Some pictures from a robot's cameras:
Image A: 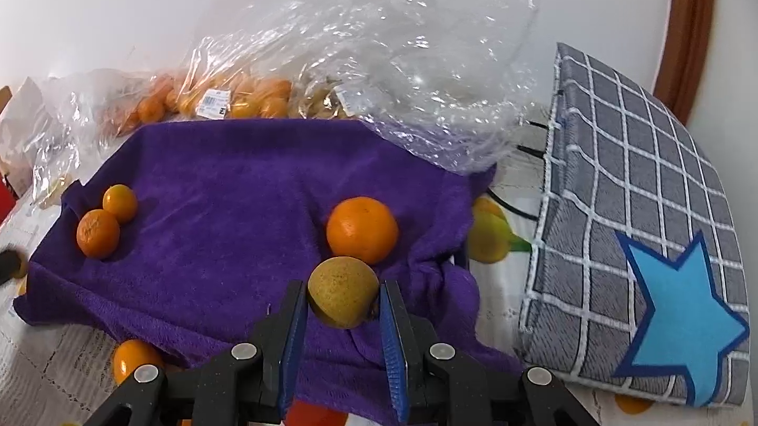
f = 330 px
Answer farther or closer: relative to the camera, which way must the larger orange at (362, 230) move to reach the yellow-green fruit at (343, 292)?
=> closer
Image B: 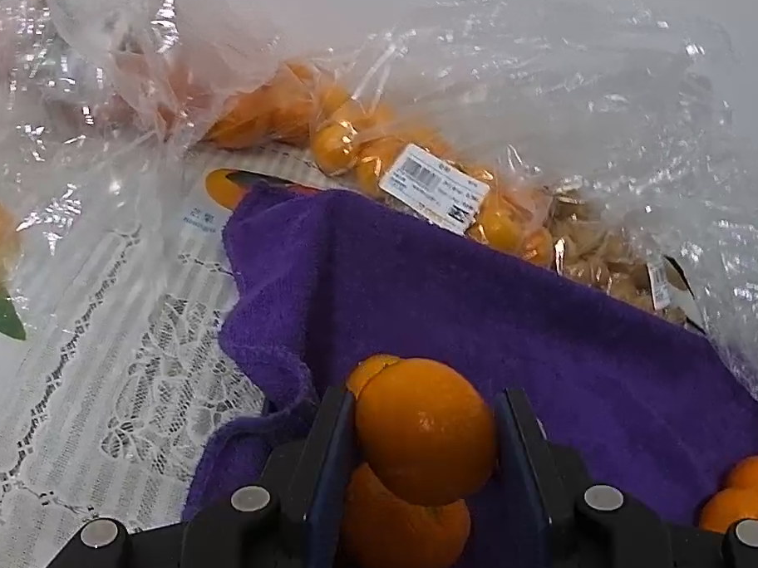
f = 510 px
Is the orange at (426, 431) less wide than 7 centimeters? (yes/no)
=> yes
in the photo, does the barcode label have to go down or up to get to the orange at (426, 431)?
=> down
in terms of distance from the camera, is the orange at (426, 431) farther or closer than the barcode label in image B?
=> closer
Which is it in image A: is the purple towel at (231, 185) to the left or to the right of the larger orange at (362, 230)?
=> left
